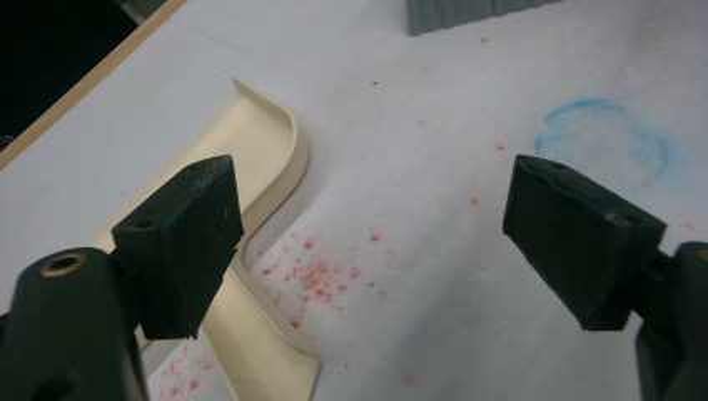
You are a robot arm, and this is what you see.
> Depth reading at pixel 491,139 in cm? Leave out the unit.
16.5
> Depth to pixel 506,184, please. Measure in cm. Leave out the unit.
15.3
> camera to pixel 50,72 distance pls
Measure in cm. Leave out the unit.
139.2
> what depth is pixel 662,29 at
Measure in cm. Leave out the unit.
16.2
> how far away is pixel 506,184 from pixel 65,156
Measure in cm. Leave out the unit.
33.8
